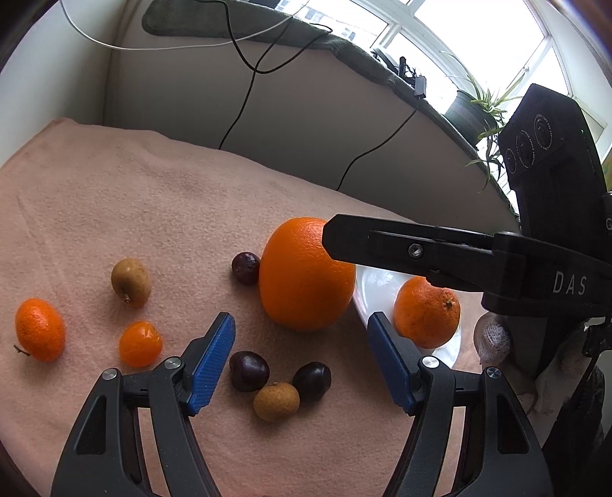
The actual distance between the surface at (x=249, y=263) and the surface at (x=223, y=83) is close to 0.31 meters.
Looking at the surface at (x=150, y=281) and the surface at (x=404, y=276), what sits nearer the lens is the surface at (x=150, y=281).
In the depth comparison of the surface at (x=249, y=263) and the surface at (x=318, y=400), the closer one is the surface at (x=318, y=400).
